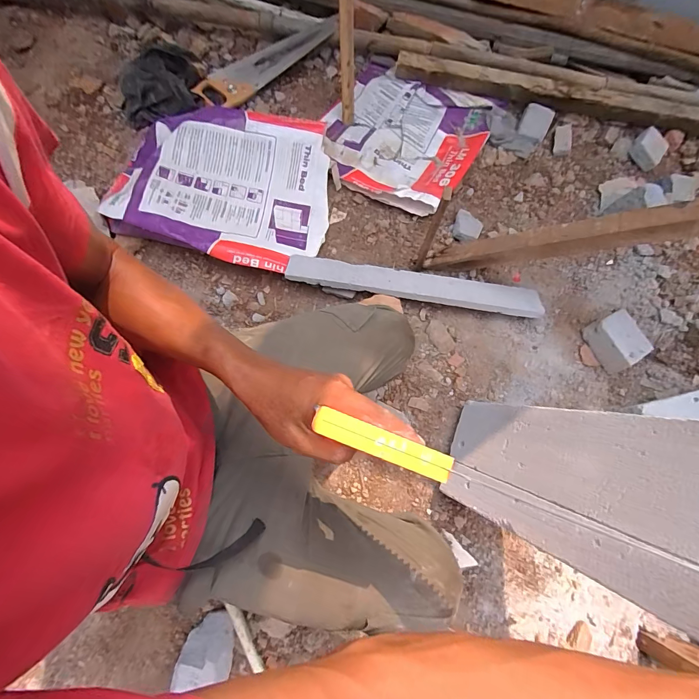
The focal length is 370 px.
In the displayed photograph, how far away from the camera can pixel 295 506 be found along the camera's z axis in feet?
1.601

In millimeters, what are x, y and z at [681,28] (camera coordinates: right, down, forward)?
(847, -820, 933)

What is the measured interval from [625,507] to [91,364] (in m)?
0.544

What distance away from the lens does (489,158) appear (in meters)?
0.984

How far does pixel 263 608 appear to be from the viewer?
1.479 ft

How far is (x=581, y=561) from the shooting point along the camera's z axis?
1.408 feet

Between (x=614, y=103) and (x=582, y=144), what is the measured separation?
4.13 inches

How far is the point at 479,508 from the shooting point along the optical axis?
0.616m

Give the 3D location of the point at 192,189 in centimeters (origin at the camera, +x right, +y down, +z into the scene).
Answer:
(-38.1, -38.9, 88.7)

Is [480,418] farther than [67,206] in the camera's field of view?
Yes

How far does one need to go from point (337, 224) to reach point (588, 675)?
2.950ft

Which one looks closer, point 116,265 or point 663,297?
point 116,265

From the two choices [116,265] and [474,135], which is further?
[474,135]

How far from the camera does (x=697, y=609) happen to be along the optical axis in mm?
321

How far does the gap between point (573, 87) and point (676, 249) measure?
1.615 ft

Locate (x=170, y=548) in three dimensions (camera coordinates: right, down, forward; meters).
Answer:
(-0.199, 0.222, 0.406)

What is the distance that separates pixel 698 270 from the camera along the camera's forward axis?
91.2 cm

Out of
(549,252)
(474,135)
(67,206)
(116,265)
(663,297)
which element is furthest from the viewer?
(474,135)

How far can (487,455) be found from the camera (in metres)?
0.655

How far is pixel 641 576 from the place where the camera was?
0.369 m

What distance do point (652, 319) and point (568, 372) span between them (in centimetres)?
25.7

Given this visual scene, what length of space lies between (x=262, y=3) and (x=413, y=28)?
0.447 metres

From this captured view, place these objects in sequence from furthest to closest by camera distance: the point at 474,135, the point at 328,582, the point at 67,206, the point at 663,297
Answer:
1. the point at 474,135
2. the point at 663,297
3. the point at 328,582
4. the point at 67,206
